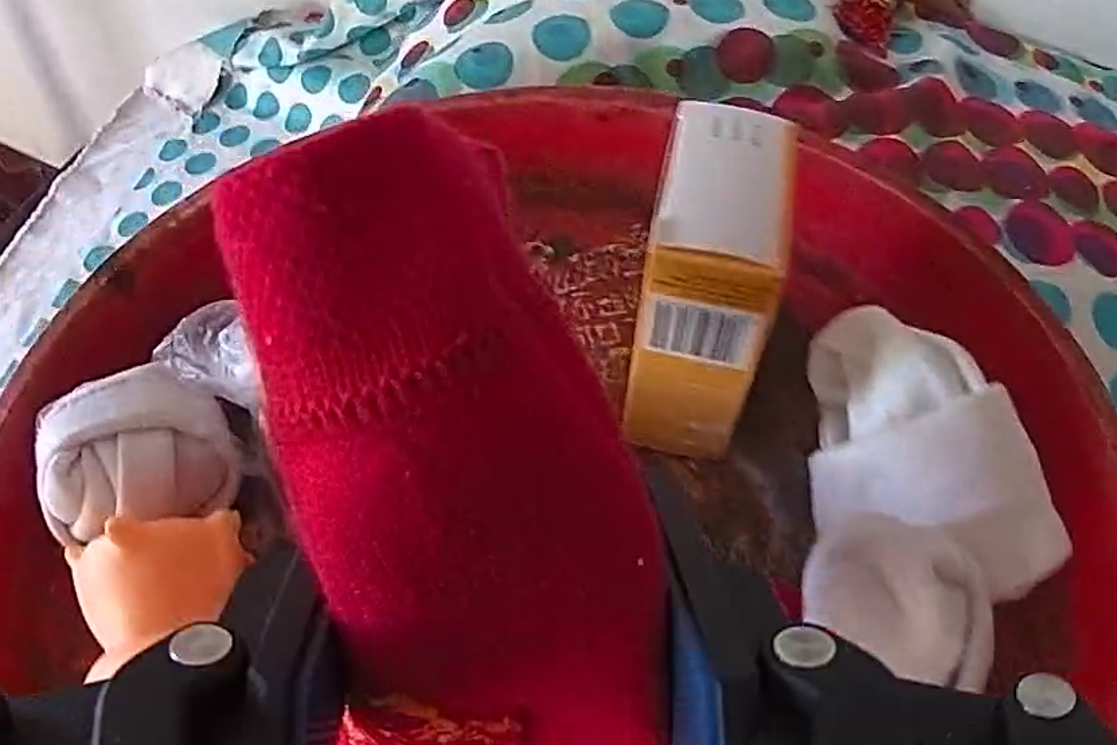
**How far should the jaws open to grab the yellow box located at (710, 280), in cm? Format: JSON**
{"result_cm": 3.0}

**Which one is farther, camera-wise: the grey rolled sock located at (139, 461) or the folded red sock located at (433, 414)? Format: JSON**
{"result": "grey rolled sock"}

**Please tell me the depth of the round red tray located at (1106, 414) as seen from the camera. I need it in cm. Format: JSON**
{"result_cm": 17.9}

